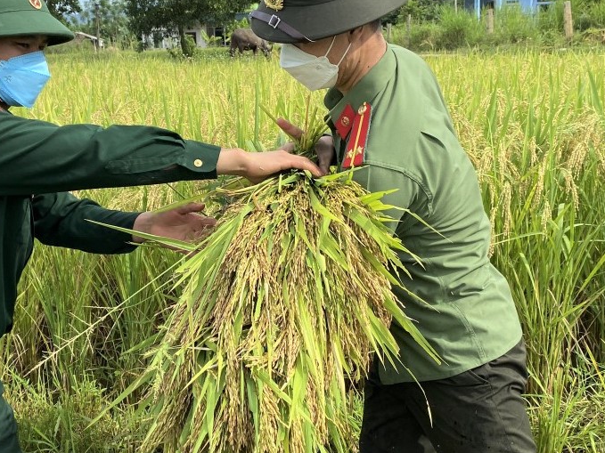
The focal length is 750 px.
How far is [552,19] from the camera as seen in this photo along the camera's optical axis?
49.6 feet

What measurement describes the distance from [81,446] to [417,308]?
1.18 metres

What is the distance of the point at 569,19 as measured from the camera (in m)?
13.4

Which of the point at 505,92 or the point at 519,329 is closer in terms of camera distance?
the point at 519,329

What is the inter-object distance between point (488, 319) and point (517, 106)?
2052mm

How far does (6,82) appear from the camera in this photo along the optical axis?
183 cm

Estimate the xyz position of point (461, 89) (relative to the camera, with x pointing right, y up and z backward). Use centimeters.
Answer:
(88, 75, -428)

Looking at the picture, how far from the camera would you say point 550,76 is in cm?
432

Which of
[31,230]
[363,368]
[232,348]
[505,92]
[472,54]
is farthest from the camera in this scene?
[472,54]

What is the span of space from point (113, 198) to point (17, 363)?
0.72 metres

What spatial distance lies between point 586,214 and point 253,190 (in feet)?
5.21

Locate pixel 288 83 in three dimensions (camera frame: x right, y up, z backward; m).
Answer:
(-0.11, 1.05, -5.60)

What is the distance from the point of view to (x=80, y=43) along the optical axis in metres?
17.6

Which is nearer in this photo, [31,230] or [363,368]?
[363,368]

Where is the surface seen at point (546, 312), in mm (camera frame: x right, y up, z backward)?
(802, -288, -2510)

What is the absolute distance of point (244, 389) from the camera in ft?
4.86

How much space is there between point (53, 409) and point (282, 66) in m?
1.32

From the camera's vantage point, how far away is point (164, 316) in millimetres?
2654

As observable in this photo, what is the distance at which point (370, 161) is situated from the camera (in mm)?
1546

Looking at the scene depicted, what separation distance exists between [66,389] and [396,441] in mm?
1169

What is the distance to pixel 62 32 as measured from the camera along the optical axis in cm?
183

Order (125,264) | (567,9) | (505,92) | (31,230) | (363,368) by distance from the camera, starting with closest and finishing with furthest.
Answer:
(363,368)
(31,230)
(125,264)
(505,92)
(567,9)

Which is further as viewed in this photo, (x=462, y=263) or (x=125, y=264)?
(x=125, y=264)
